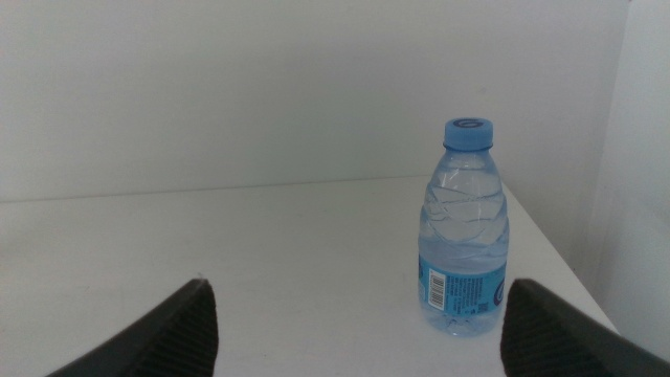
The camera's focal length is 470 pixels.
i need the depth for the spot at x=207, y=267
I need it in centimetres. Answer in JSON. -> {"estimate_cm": 46.5}
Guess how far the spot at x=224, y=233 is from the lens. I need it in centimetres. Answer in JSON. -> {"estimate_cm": 52.8}
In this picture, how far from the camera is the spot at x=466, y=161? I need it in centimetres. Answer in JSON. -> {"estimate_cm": 32.5}
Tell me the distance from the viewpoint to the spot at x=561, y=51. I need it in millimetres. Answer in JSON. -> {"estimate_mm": 591}
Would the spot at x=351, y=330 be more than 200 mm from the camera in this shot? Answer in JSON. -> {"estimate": true}
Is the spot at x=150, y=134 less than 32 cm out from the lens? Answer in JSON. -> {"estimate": false}
